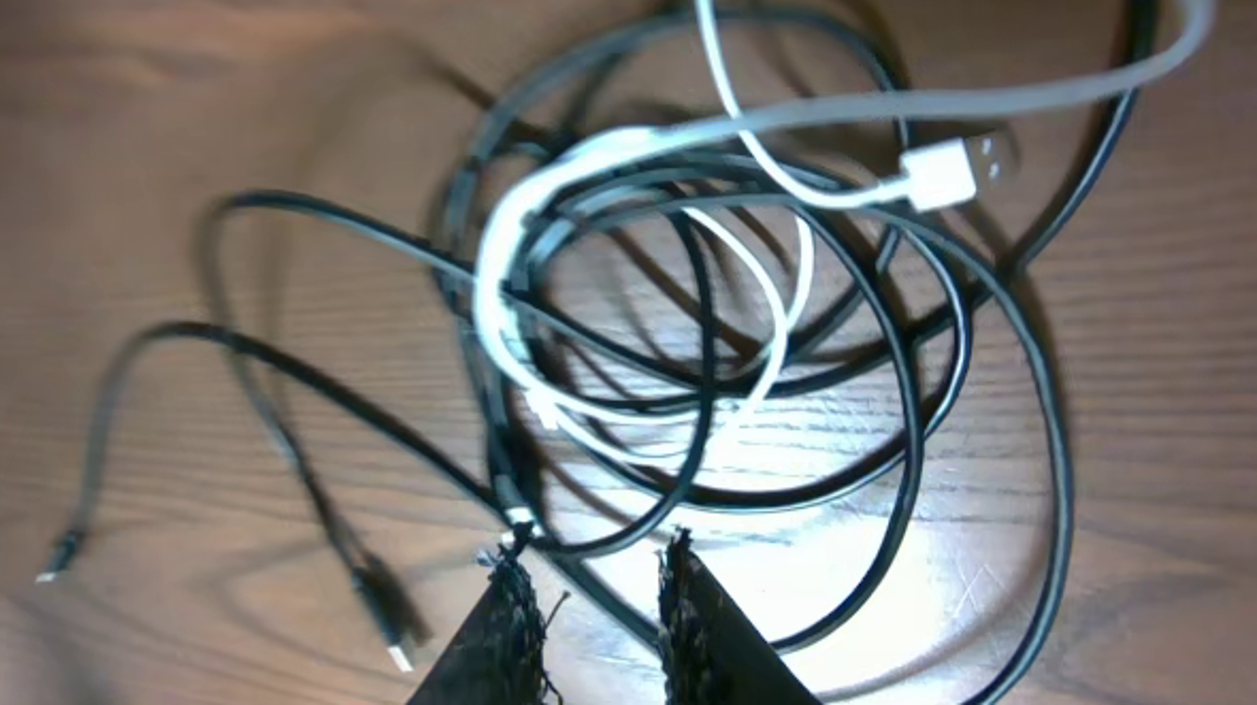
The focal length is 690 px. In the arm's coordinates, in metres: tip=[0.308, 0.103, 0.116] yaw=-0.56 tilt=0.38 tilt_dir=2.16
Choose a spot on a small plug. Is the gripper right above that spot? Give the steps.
Small plug: at (71, 539)
Going straight down, the gripper lands at: (723, 375)
Gap right in the picture ≈ -0.326 m
Gap up in the picture ≈ -0.126 m
Picture right, in the arm's axes = (cos(yaw), sin(yaw)) = (cos(-0.56), sin(-0.56)) = (0.847, -0.531)
Picture up, in the arm's axes = (-sin(yaw), cos(yaw)) = (0.531, 0.847)
Move = gap right · picture right + gap up · picture up = -0.326 · (0.847, -0.531) + (-0.126) · (0.531, 0.847) = (-0.343, 0.066) m
New position = tip + move = (0.308, 0.103) + (-0.343, 0.066) = (-0.035, 0.169) m
Length of the move = √((-0.343)² + 0.066²) = 0.349 m
Lined up (within 0.02 m)? 0.349 ≥ 0.02, so no
